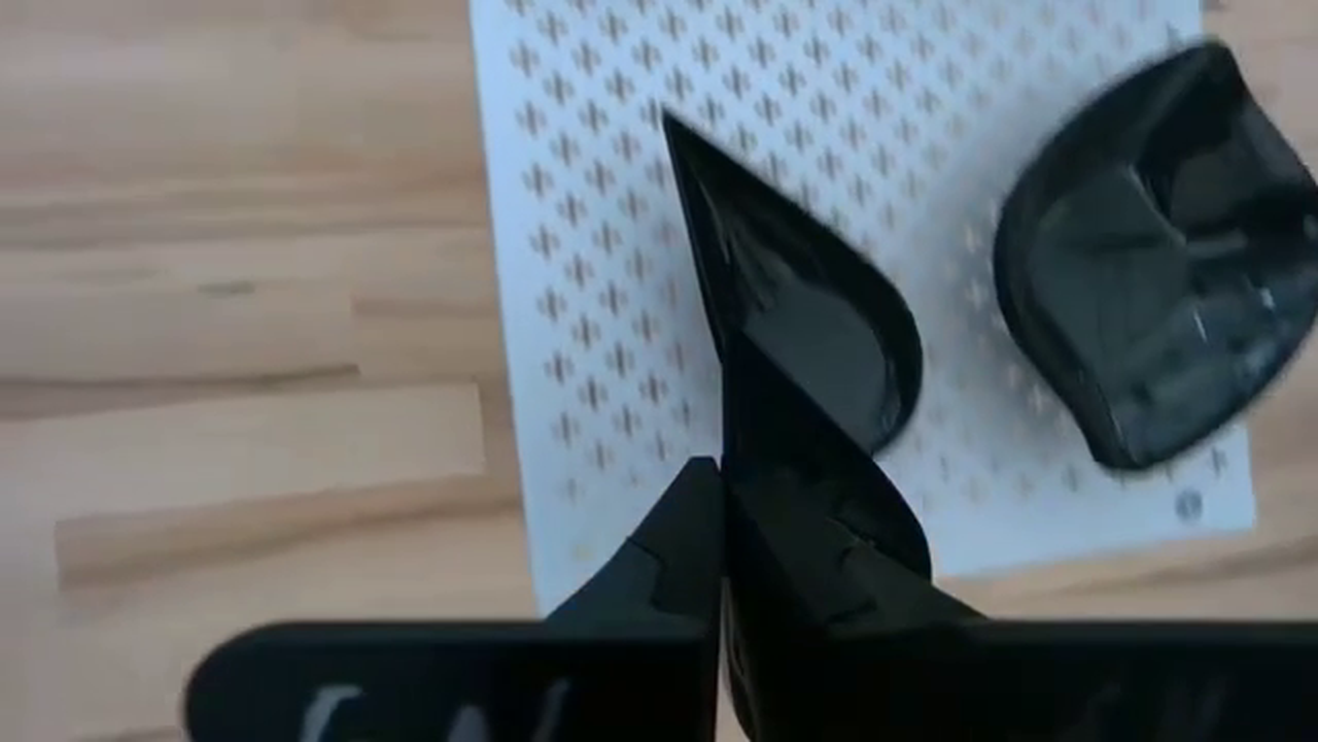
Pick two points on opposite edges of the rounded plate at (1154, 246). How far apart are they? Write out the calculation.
True size ≈ 8.7 cm
Opposite edges: (1071, 120), (1257, 395)
Size in pixels = √((1257 - 1071)² + (395 - 120)²) = 332 px
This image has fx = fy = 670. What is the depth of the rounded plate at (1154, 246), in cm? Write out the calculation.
Depth = focal length · true size / size in pixels = 670 · 8.7 / 332 = 17.6 cm
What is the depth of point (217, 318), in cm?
28.5
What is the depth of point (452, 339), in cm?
30.0
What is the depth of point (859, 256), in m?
0.166
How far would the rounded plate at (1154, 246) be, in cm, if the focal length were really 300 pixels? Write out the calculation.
Depth = focal length · true size / size in pixels = 300 · 8.7 / 332 = 7.9 cm
